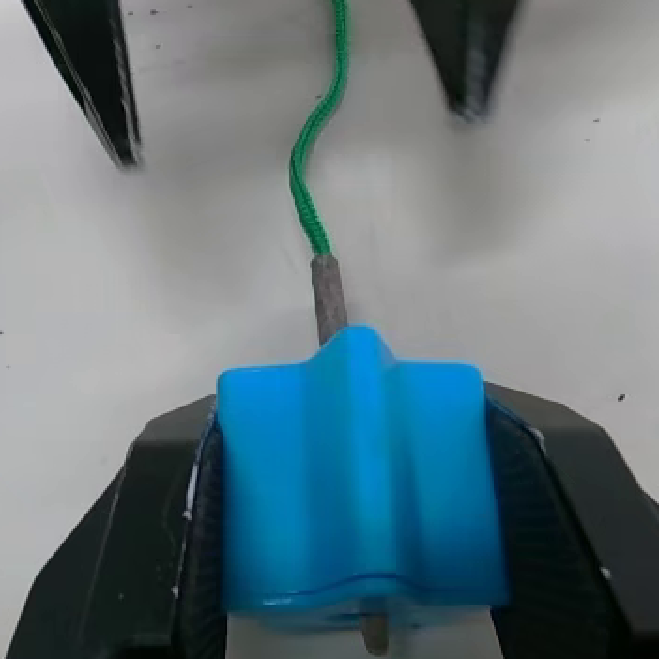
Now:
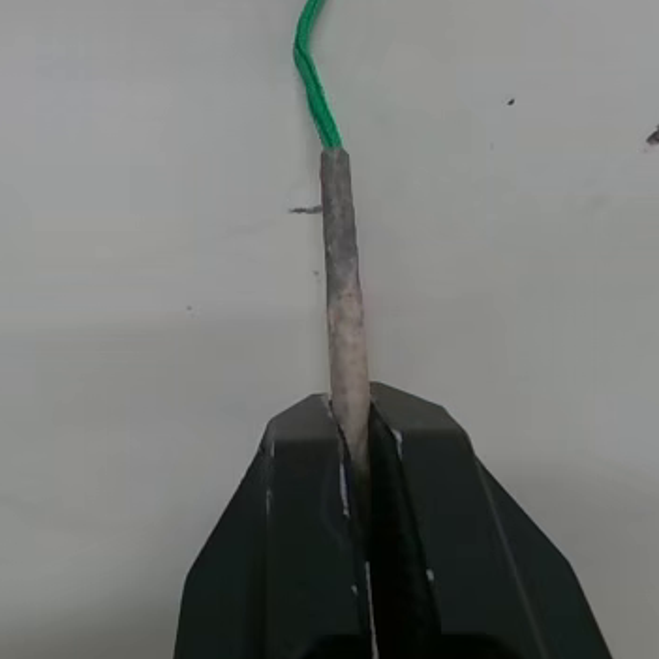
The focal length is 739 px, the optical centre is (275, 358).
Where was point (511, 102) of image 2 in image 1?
[622, 397]
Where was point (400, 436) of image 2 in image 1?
on the gripper
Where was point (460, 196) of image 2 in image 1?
hidden
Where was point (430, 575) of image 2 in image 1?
on the gripper
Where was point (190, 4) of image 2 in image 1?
[242, 311]
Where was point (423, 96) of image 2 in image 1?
hidden
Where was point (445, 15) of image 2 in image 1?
[527, 294]
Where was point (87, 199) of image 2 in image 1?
hidden
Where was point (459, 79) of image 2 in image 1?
[554, 372]
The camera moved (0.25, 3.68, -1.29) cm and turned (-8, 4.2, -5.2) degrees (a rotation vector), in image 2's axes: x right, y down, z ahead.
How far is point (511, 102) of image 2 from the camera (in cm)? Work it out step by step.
Same point in image 1: (622, 397)
Lens distortion: small
With the camera's turn undone = (622, 397) rotated by (8, -4.2, 5.2) degrees = (558, 322)
Shift in y = 322 - 102 = 220 px
Pixels from centre = 322 - 358 = -36 px
Depth = (focal length * move down - pixels from centre * move ahead) / shift = (739 * 3.68 - (-36) * (-1.29)) / 220 = (2719.52 - 46.44) / 220 = 2673.08 / 220 = 12.2 cm
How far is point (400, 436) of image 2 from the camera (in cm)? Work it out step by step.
Same point in image 1: it moves with the camera, so can't triangulate
Depth by eye: about 7.8 cm
